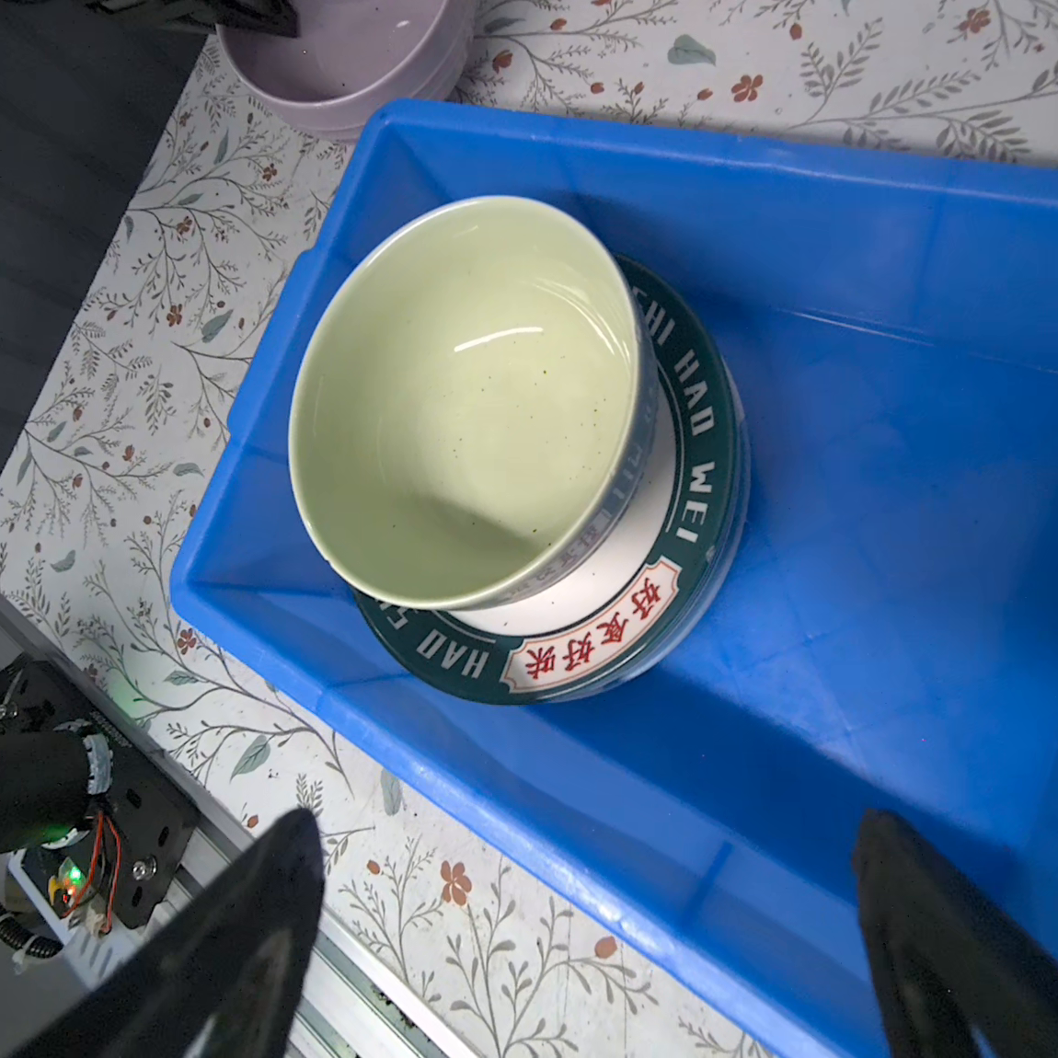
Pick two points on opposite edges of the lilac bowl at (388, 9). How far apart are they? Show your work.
Actual size ≈ 14.8 cm
Edges: (223, 46), (468, 46)
Size in pixels = 468 − 223 = 245 px
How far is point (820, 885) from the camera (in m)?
0.240
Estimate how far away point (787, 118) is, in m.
0.324
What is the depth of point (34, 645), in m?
0.457
